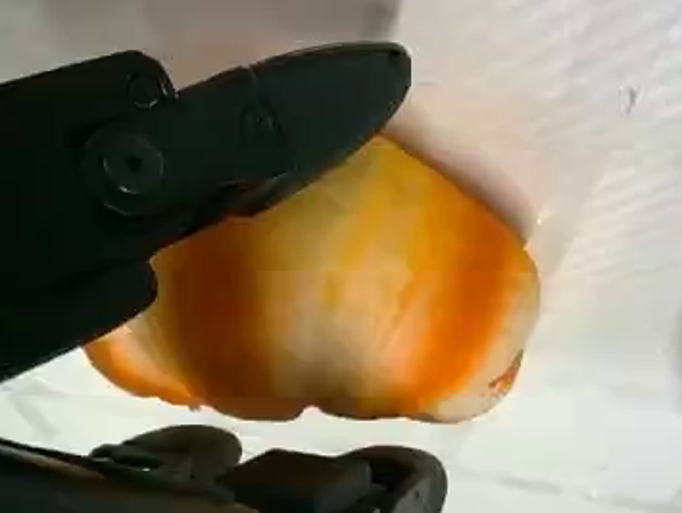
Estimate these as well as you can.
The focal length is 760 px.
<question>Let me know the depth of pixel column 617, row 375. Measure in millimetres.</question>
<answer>approximately 196 millimetres</answer>
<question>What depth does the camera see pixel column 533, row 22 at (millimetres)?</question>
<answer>approximately 119 millimetres</answer>
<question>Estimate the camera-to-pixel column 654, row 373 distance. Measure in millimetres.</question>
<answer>approximately 191 millimetres</answer>
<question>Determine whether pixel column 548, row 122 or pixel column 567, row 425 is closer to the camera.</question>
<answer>pixel column 548, row 122</answer>
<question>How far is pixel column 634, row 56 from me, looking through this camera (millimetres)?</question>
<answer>approximately 121 millimetres</answer>
